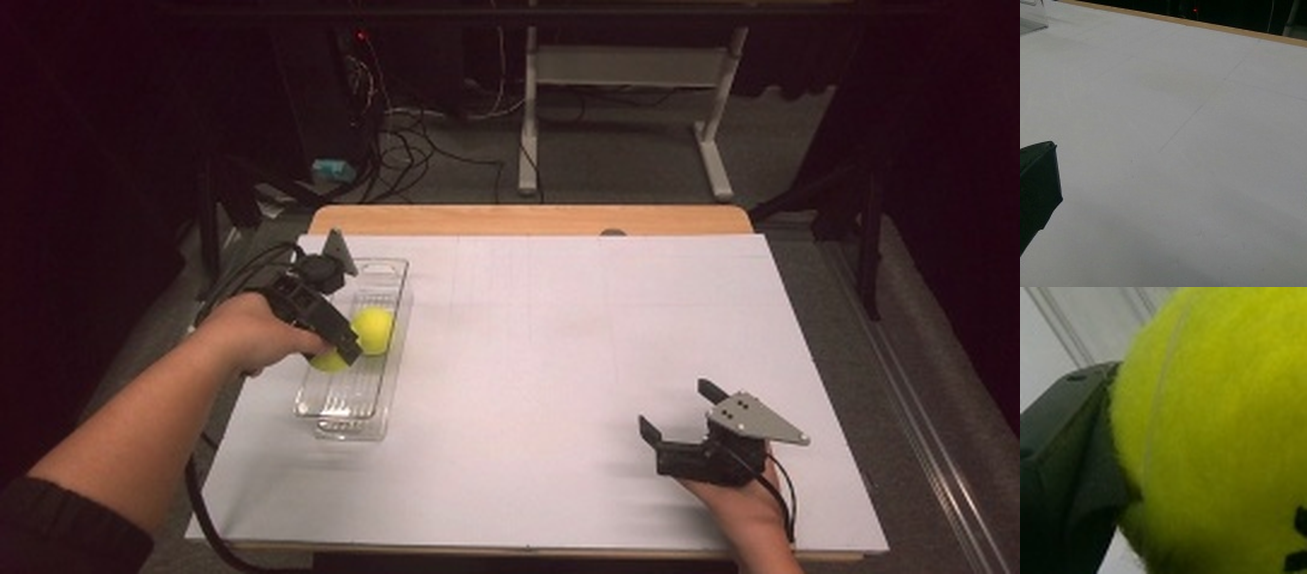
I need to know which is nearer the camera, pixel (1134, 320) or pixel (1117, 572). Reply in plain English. In this photo, of pixel (1134, 320) and pixel (1117, 572), the one closer to the camera is pixel (1134, 320).
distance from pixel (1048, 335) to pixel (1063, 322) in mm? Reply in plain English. The straight-line distance between pixel (1048, 335) and pixel (1063, 322) is 7 mm.
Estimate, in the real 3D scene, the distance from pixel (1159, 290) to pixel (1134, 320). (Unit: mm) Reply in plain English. Pixel (1134, 320) lies at a distance from pixel (1159, 290) of about 14 mm.
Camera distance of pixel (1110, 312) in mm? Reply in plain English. The range from the camera to pixel (1110, 312) is 197 mm.
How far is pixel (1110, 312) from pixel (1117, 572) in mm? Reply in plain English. As the crow flies, pixel (1110, 312) to pixel (1117, 572) is 104 mm.
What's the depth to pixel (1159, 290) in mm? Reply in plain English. In camera coordinates, pixel (1159, 290) has a depth of 193 mm.
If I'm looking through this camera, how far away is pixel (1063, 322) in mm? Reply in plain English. Pixel (1063, 322) lies at roughly 201 mm from the camera.
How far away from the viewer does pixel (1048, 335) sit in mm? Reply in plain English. The z-distance from the camera to pixel (1048, 335) is 203 mm.
